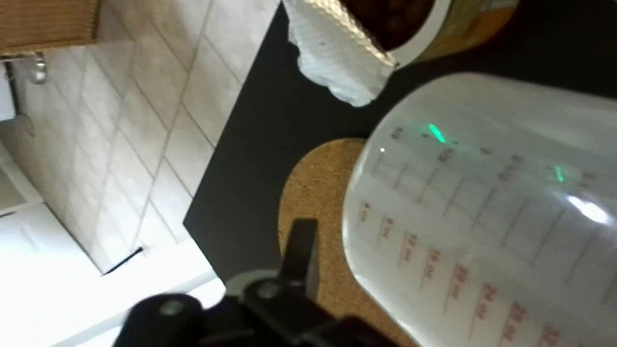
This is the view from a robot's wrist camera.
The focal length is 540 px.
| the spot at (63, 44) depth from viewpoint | 210.6 cm |
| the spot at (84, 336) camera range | 108.7 cm |
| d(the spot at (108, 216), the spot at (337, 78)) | 269.1 cm |
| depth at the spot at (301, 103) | 36.1 cm |
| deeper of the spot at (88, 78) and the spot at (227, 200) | the spot at (88, 78) |
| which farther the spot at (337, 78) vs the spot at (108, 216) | the spot at (108, 216) |
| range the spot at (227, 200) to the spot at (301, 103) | 13.9 cm |
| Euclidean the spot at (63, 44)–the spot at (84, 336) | 137.5 cm |
